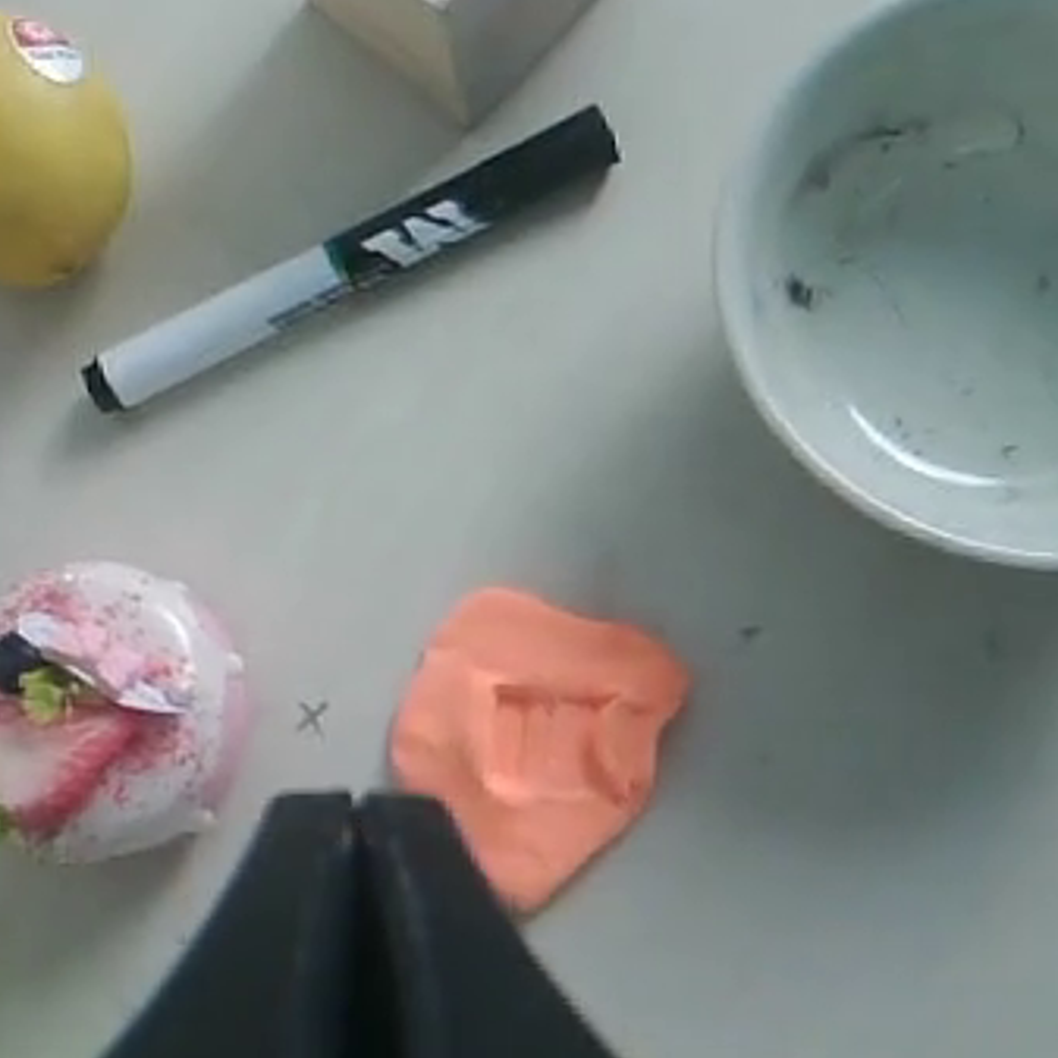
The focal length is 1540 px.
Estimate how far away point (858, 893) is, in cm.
34.6
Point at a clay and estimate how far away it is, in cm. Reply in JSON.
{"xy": [538, 739], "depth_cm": 35.9}
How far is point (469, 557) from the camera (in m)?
0.378
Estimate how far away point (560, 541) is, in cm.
37.5
